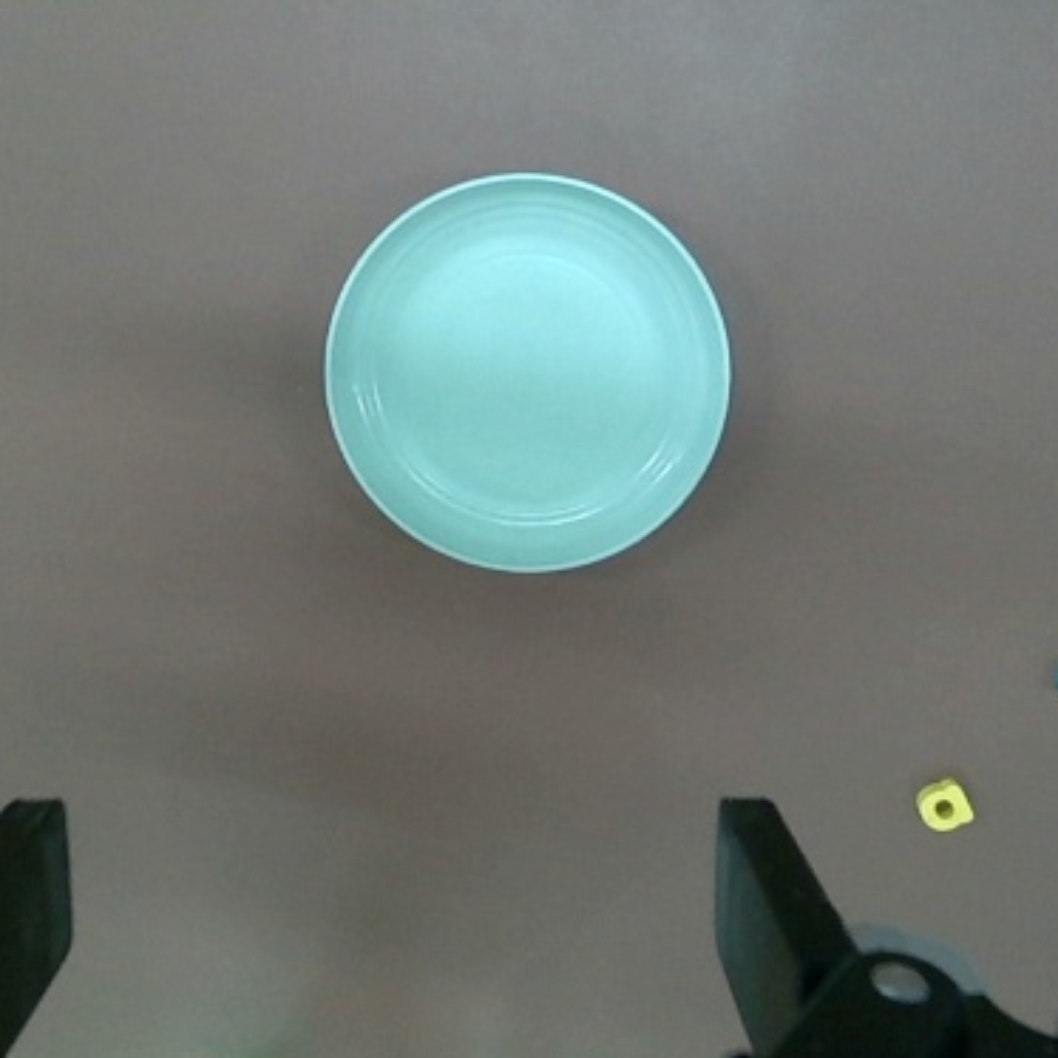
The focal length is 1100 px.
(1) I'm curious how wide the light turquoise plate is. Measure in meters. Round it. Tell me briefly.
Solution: It's about 0.19 metres across.
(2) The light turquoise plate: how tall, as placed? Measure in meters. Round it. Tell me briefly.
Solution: I'd say 0.02 metres.
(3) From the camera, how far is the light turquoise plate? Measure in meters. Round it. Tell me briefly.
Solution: The light turquoise plate sits about 0.55 metres away.
